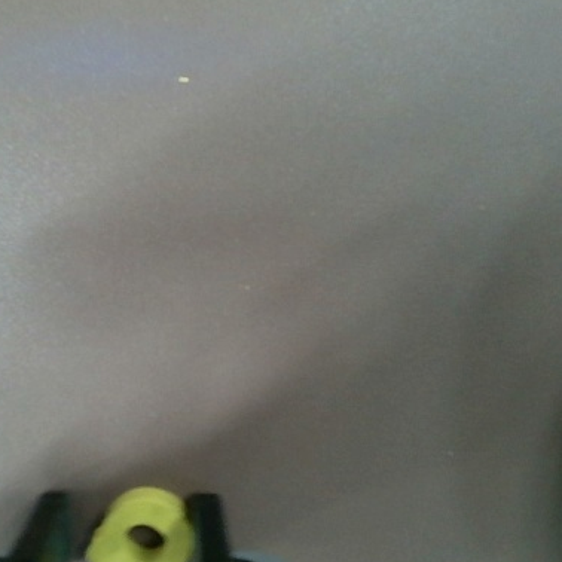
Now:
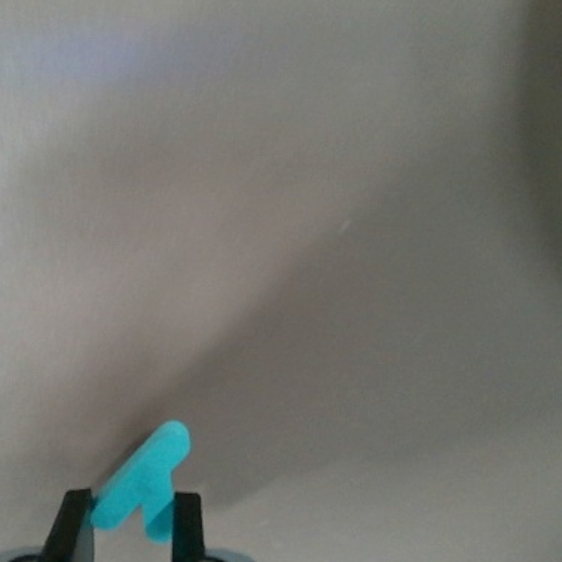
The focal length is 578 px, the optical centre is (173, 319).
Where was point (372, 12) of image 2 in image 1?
[427, 428]
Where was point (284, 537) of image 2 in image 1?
out of view
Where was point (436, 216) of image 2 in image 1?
out of view
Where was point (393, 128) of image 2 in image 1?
[437, 528]
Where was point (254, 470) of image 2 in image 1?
out of view
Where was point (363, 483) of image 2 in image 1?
out of view
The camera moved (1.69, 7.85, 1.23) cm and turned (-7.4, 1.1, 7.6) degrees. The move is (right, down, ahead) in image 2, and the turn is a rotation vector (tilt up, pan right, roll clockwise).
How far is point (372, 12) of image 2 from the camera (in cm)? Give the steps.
Same point in image 1: (427, 428)
Lens distortion: small
Without the rotation = (427, 428) rotated by (7.4, -1.1, -7.6) degrees = (418, 319)
Parallax in y = 319 − 12 = 307 px
Pixels from centre = 319 − 319 = 0 px
Depth = (focal length × move down − pixels from centre × move ahead) ÷ parallax = (578 × 7.85 − 0 × 1.23) ÷ 307 = (4537.3 − 0) ÷ 307 = 4537.3 ÷ 307 = 14.8 cm
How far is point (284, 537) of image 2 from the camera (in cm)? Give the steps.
Same point in image 1: out of view, so can't triangulate
Estimated depth ≈ 18.3 cm
